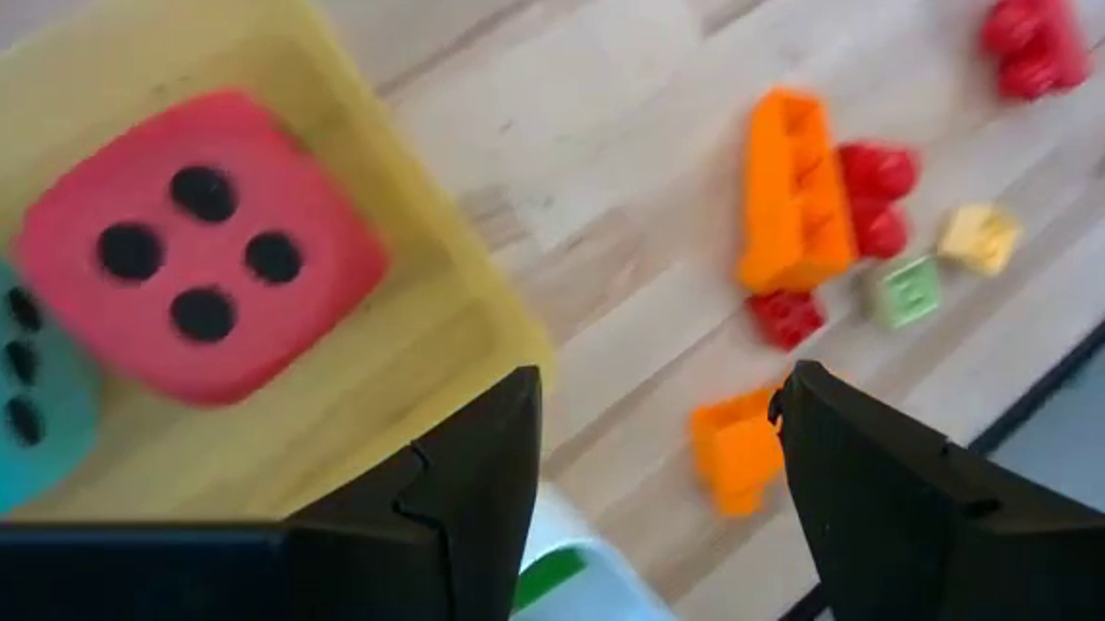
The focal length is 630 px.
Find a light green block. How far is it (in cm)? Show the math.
Location: (903, 282)
Endpoints: (871, 302), (938, 280)
Size in the image = sqrt((938 - 871)^2 + (302 - 280)^2) = 71 px
Real size ≈ 4.1 cm
Distance = focal length * real size / size in the image = 630 * 4.1 / 71 = 36.4 cm
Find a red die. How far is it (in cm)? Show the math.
Location: (201, 257)
Endpoints: (86, 343), (309, 158)
Size in the image = sqrt((309 - 86)^2 + (343 - 158)^2) = 290 px
Real size ≈ 8.0 cm
Distance = focal length * real size / size in the image = 630 * 8.0 / 290 = 17.4 cm
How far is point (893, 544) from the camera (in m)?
0.071
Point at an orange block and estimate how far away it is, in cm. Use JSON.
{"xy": [797, 213], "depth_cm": 28.6}
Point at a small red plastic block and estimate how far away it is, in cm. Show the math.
Location: (787, 311)
Endpoints: (759, 328), (816, 300)
Size in the image = sqrt((816 - 759)^2 + (328 - 300)^2) = 64 px
Real size ≈ 3.4 cm
Distance = focal length * real size / size in the image = 630 * 3.4 / 64 = 33.5 cm
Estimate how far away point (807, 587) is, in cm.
38.6
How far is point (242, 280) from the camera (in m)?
0.185
